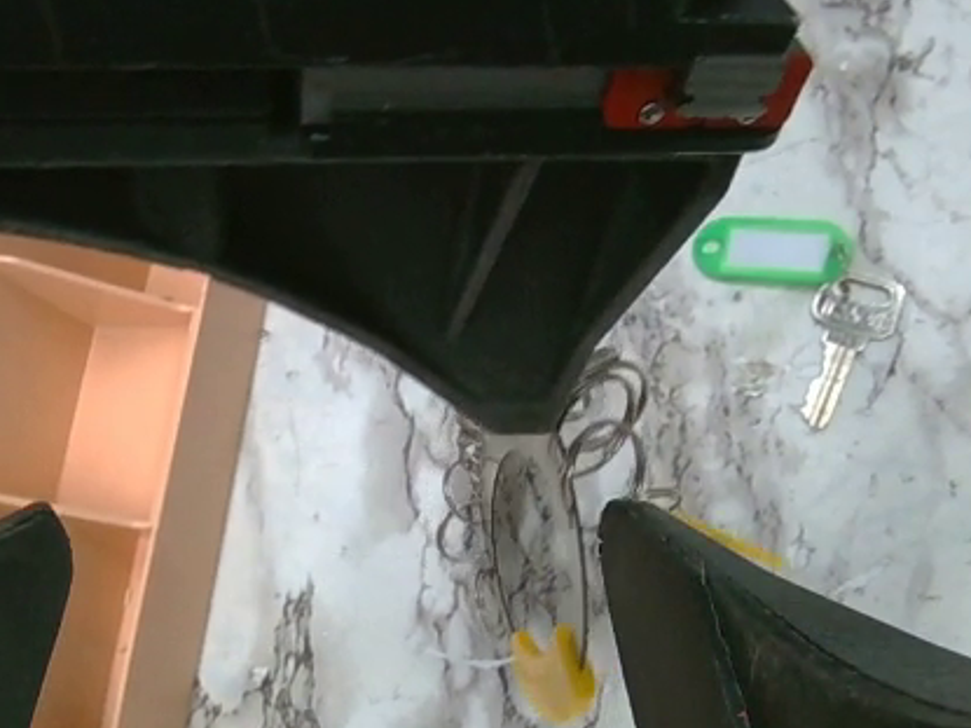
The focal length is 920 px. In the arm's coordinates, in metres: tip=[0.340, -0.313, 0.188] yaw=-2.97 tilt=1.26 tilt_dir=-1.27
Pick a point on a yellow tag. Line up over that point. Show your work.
Yellow tag: at (553, 677)
Where the gripper would land: (556, 635)
Offset right in the picture ≈ -0.002 m
Offset up in the picture ≈ -0.013 m
Picture right, in the arm's axes = (cos(yaw), sin(yaw)) = (cos(-2.97), sin(-2.97)) = (-0.985, -0.171)
Picture up, in the arm's axes = (-sin(yaw), cos(yaw)) = (0.171, -0.985)
Move = offset right × picture right + offset up × picture up = -0.002 × (-0.985, -0.171) + (-0.013) × (0.171, -0.985) = (0.000, 0.013) m
New position = tip + move = (0.340, -0.313) + (0.000, 0.013) = (0.340, -0.300) m
Distance to move = √(0.000² + 0.013²) = 0.013 m
Lined up before moving (within 0.02 m)? 0.013 < 0.02, so yes
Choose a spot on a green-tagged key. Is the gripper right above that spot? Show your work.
Green-tagged key: at (752, 251)
Where the gripper would land: (556, 635)
Offset right in the picture ≈ 0.075 m
Offset up in the picture ≈ 0.119 m
Picture right, in the arm's axes = (cos(yaw), sin(yaw)) = (cos(-2.97), sin(-2.97)) = (-0.985, -0.171)
Picture up, in the arm's axes = (-sin(yaw), cos(yaw)) = (0.171, -0.985)
Move = offset right × picture right + offset up × picture up = 0.075 × (-0.985, -0.171) + 0.119 × (0.171, -0.985) = (-0.054, -0.130) m
New position = tip + move = (0.340, -0.313) + (-0.054, -0.130) = (0.286, -0.443) m
Distance to move = √((-0.054)² + (-0.130)²) = 0.141 m
Lined up (within 0.02 m)? 0.141 ≥ 0.02, so no
